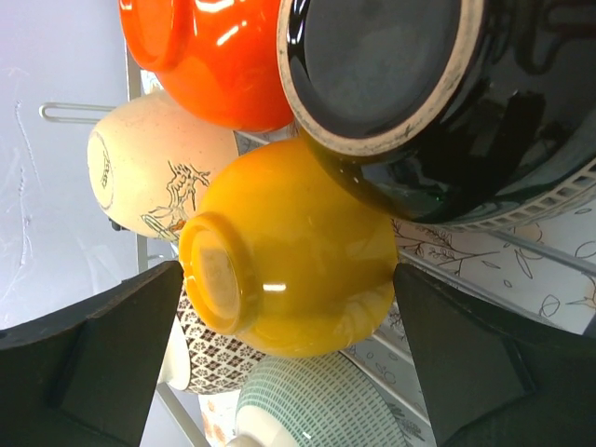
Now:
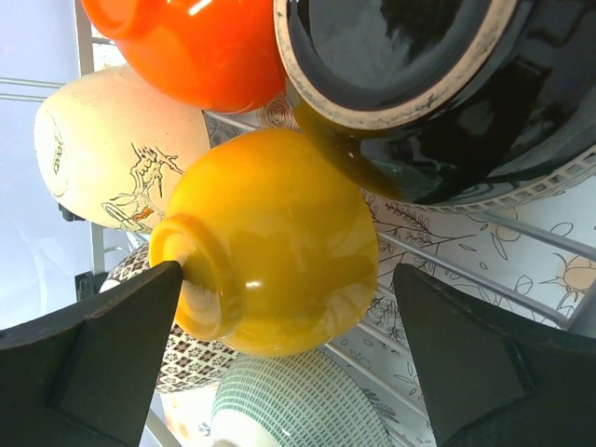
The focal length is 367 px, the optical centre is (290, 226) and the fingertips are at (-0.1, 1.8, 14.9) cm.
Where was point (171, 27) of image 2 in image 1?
[200, 57]
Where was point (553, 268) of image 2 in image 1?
[582, 289]
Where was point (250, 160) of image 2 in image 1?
[270, 168]
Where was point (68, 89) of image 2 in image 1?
[115, 113]
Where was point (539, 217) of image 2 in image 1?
[565, 236]
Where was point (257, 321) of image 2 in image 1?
[276, 320]
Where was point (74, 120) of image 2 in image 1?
[119, 141]
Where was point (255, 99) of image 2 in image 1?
[279, 119]
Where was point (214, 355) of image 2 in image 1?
[242, 360]
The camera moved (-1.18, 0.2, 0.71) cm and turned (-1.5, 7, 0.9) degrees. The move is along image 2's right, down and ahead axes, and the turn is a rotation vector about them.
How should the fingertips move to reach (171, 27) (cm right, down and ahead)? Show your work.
Match in image 1: (200, 57)
Lens distortion: small
Without the rotation = (200, 57) rotated by (1.5, -7, -0.9) degrees = (146, 40)
Shift in x = 146 - 171 = -25 px
Pixels from centre = 146 - 290 = -144 px
Depth = (focal length · move right - pixels from centre · move ahead) / shift = (367 · (-1.18) - (-144) · 0.71) / (-25) = (-433.06 - (-102.24)) / (-25) = -330.82 / (-25) = 13.2 cm
Right of the camera = (x - centre x) · depth / focal length = (171 - 290) · 13.2 / 367 = -4.3 cm
Down from the camera = (y - centre y) · depth / focal length = (27 - 226) · 13.2 / 367 = -7.2 cm
Offset = (right, down, depth) - fingertips = (-4.3, -7.2, 13.2) - (-0.1, 1.8, 14.9) = (-4.2, -9.0, -1.7) cm
Between the fingers? no
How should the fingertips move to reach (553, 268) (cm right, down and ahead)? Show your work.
Match in image 1: (582, 289)
Lens distortion: small
Without the rotation = (582, 289) rotated by (1.5, -7, -0.9) degrees = (515, 271)
Shift in x = 515 - 553 = -38 px
Pixels from centre = 515 - 290 = 225 px
Depth = (focal length · move right - pixels from centre · move ahead) / shift = (367 · (-1.18) - 225 · 0.71) / (-38) = (-433.06 - 159.75) / (-38) = -592.81 / (-38) = 15.6 cm
Right of the camera ≈ 11.4 cm
Down from the camera ≈ 1.8 cm
Offset = (right, down, depth) - fingertips = (11.4, 1.8, 15.6) - (-0.1, 1.8, 14.9) = (11.5, 0.0, 0.7) cm
Between the fingers? no
